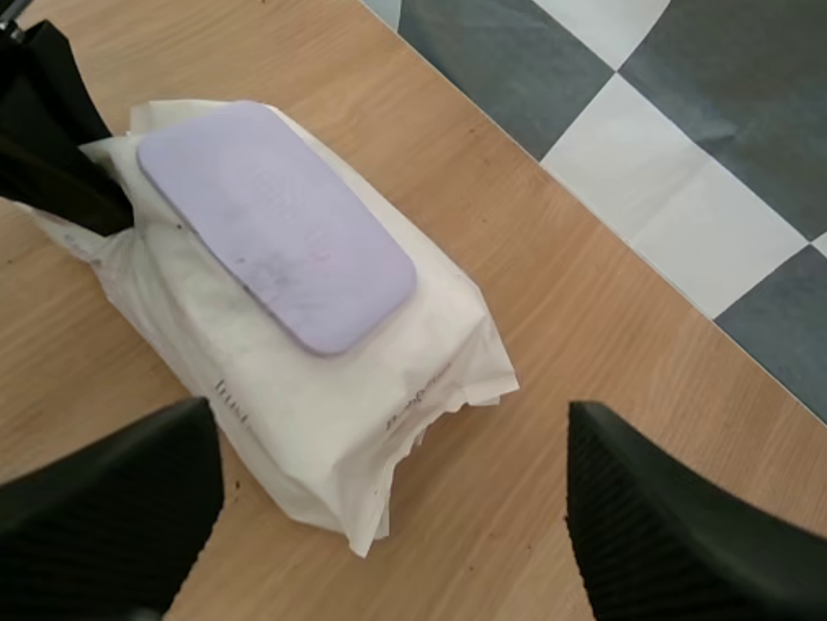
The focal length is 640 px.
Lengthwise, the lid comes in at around 11.6 centimeters.
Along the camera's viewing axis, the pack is 23.6 centimeters out.
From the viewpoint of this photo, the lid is 25.4 centimeters away.
